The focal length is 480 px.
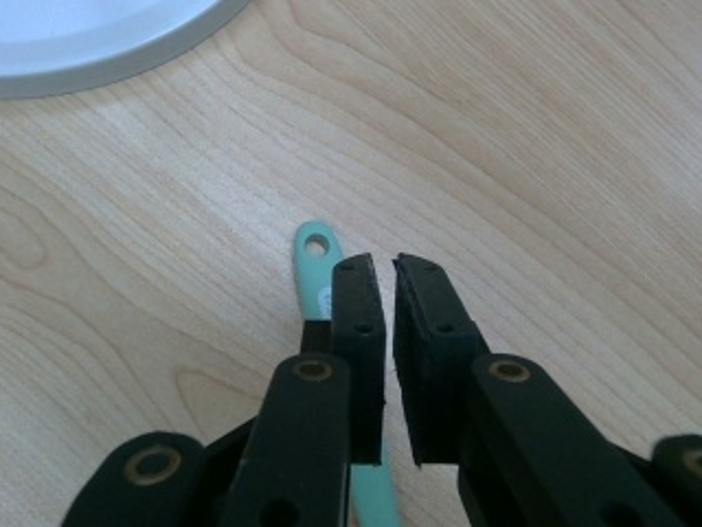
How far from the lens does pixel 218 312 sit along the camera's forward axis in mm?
150

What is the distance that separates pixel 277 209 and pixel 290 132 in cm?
2.8

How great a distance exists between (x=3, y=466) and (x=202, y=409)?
5.6 centimetres

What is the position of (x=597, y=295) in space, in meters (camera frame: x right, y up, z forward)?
(0.089, -0.011, 0.172)

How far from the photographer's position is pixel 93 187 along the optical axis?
150mm

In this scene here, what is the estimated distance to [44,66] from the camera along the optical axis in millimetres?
145

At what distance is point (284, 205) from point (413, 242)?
0.150 ft

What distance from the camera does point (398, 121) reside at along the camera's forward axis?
17.2 cm

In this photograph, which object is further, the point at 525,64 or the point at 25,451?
the point at 525,64

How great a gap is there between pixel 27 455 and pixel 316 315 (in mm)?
92

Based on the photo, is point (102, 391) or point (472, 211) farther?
point (472, 211)

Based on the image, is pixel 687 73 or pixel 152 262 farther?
pixel 687 73

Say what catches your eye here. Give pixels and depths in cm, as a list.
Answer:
- slim teal handle (319, 282): 15.2 cm

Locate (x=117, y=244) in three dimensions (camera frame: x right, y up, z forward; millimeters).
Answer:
(-73, 6, 148)

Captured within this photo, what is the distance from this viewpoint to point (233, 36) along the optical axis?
167mm

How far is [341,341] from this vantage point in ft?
0.248

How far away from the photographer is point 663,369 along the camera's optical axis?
171 millimetres

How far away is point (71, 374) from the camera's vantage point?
0.139 m
